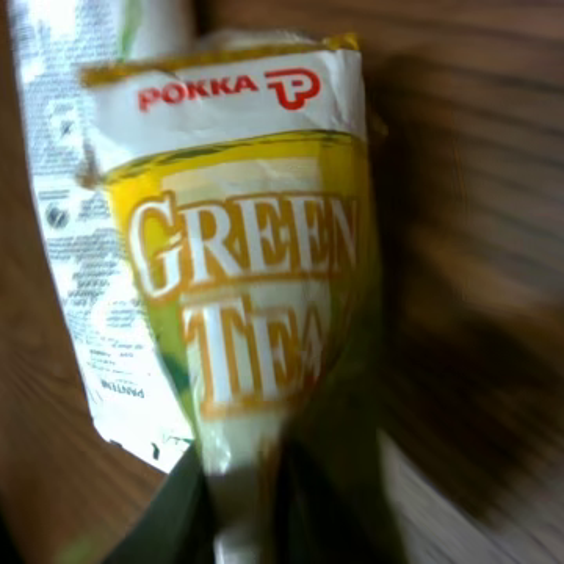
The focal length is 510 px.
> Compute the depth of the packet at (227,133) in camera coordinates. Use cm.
8.6cm
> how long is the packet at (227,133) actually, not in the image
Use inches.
2.9in
